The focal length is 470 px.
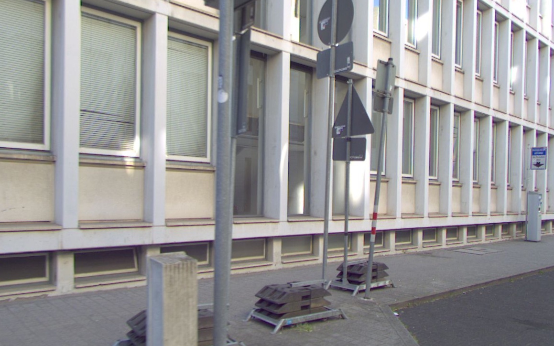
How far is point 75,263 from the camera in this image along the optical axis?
6.35 meters

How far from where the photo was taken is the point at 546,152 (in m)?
16.4

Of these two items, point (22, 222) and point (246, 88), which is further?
point (22, 222)

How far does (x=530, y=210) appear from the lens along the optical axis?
54.7 ft

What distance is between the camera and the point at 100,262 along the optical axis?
21.5 feet

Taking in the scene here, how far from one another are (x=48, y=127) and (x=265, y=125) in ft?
13.0

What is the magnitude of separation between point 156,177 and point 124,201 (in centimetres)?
57

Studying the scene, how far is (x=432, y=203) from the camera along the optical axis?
13.0 m

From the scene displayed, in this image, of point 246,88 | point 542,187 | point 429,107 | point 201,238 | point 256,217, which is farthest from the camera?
point 542,187

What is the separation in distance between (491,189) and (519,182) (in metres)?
2.60

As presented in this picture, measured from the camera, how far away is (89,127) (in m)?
6.54

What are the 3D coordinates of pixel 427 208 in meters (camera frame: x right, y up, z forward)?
(3.83, -0.89, 12.29)

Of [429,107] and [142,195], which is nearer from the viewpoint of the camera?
[142,195]

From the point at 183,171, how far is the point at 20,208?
8.01 ft

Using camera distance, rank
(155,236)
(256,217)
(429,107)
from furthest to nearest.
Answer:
(429,107) > (256,217) > (155,236)

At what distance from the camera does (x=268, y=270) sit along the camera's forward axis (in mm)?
8370

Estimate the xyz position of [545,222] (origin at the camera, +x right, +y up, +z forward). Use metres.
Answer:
(10.35, -1.87, 18.81)

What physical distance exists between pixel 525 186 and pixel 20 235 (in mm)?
16411

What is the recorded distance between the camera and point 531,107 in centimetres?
1796

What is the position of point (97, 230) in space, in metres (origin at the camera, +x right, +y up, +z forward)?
(-2.41, -0.74, 6.24)

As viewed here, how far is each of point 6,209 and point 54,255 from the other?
0.82 m

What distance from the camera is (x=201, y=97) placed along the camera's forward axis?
7.85 metres

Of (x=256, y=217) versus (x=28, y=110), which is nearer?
(x=28, y=110)
